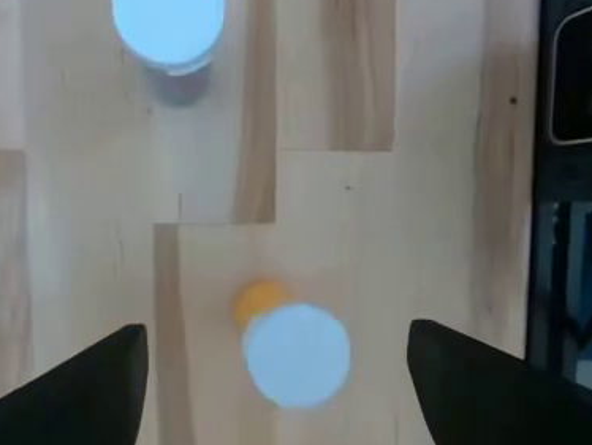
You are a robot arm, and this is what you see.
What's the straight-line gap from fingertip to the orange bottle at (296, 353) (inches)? 0.6 inches
